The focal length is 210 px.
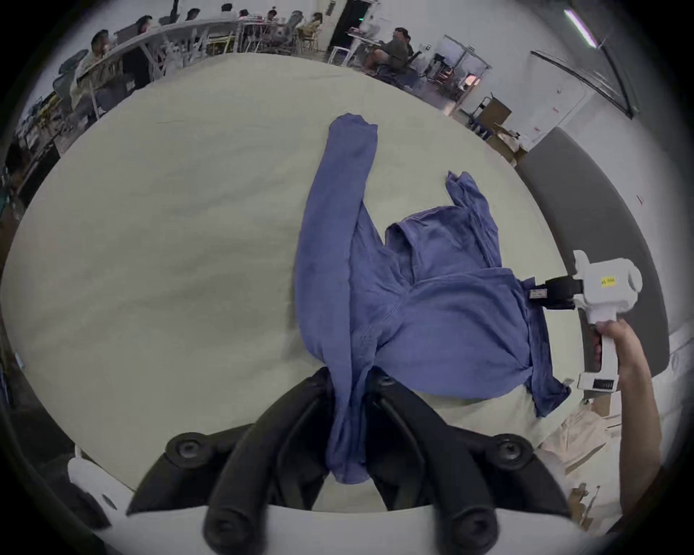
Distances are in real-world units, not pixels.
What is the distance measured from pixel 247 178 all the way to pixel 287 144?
0.329ft

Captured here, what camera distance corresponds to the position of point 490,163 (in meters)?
0.66

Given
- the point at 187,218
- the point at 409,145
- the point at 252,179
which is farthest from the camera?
the point at 409,145

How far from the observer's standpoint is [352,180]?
26.4cm

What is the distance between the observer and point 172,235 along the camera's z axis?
0.16m

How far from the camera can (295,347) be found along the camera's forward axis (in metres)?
0.17

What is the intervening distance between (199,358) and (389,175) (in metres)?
0.35

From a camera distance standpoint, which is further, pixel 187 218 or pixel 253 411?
pixel 187 218

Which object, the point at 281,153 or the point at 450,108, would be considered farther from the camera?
the point at 450,108

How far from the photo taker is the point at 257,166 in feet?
0.76

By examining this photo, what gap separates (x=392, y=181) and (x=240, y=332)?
29.8 centimetres

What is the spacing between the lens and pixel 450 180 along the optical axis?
14.60 inches

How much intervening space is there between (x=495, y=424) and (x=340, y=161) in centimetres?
45.3

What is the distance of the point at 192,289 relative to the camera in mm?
152

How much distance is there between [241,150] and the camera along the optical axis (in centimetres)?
23.3

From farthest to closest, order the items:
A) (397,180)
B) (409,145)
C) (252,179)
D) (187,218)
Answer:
(409,145) → (397,180) → (252,179) → (187,218)

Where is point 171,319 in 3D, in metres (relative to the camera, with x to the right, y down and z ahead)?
(-0.153, 0.037, 0.135)

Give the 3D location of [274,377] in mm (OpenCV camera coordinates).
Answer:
(-60, 81, 150)

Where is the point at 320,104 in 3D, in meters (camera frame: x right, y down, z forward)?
(-0.061, -0.399, 0.363)

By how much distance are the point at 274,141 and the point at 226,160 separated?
0.279ft

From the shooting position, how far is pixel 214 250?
6.80 inches

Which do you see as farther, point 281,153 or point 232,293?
point 281,153

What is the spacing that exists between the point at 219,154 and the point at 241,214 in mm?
125
